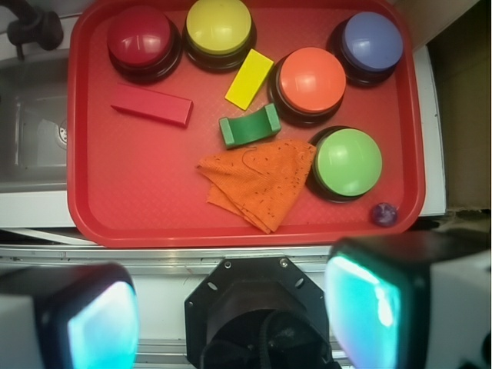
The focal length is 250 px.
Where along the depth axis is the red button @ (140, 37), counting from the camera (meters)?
0.258 m
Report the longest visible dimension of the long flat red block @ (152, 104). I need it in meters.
0.093 m
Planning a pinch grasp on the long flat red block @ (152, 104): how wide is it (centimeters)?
2.9 cm
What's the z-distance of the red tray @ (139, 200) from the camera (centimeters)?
28.7 cm
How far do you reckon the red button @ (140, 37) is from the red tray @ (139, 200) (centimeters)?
17.6 cm
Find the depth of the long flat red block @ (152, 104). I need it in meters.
0.278 m
